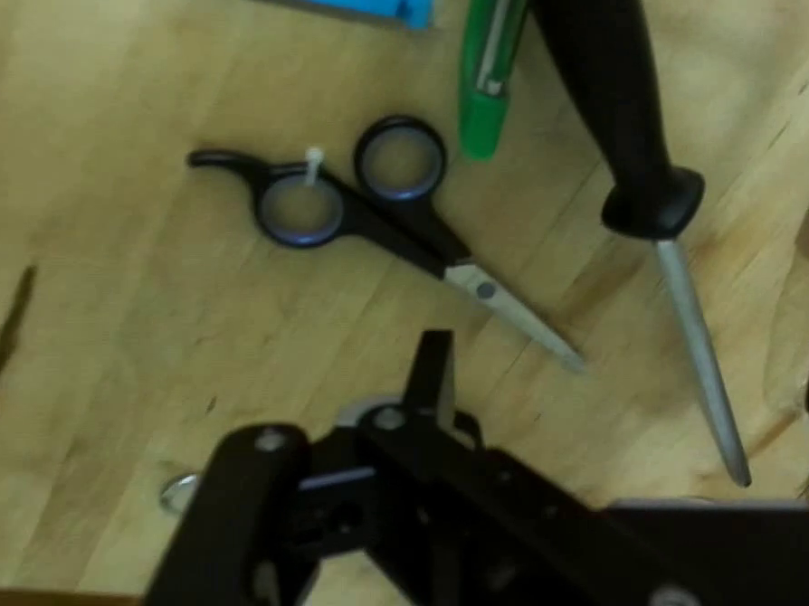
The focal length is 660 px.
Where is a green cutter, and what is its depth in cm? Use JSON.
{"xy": [488, 81], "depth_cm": 18.3}
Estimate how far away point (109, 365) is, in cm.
22.4
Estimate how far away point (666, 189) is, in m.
0.19
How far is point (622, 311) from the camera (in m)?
0.28
